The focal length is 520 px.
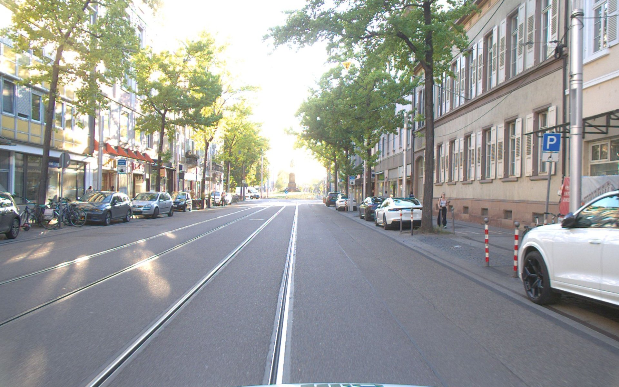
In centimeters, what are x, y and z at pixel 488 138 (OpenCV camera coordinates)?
(876, -248, 2623)

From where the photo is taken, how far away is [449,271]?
10.9 meters

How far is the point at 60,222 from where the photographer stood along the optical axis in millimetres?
19836

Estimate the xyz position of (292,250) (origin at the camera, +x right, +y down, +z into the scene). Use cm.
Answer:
(-58, 154, 1408)

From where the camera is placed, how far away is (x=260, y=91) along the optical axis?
56.5 metres

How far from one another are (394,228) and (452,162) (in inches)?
397

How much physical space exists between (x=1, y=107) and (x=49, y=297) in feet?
66.5

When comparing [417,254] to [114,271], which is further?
[417,254]

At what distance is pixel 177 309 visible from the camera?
6.81m

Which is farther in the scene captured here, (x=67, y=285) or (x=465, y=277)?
(x=465, y=277)

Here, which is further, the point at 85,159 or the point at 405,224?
the point at 85,159

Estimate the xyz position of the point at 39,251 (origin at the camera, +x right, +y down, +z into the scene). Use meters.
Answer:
(-6.90, 1.45, 13.05)

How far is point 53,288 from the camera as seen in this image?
8.09 meters

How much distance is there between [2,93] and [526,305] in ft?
80.6

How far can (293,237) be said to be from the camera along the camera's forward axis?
17.8 meters

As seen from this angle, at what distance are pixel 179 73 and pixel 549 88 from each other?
959 inches

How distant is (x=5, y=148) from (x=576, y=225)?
24.4 meters

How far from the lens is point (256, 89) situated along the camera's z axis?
53833 mm

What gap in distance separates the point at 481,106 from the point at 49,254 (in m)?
21.3

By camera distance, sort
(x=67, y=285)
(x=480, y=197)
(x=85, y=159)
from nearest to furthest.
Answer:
(x=67, y=285) < (x=480, y=197) < (x=85, y=159)

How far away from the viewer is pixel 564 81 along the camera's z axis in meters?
17.9

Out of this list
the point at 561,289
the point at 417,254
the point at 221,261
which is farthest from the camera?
the point at 417,254

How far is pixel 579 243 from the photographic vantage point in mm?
6958
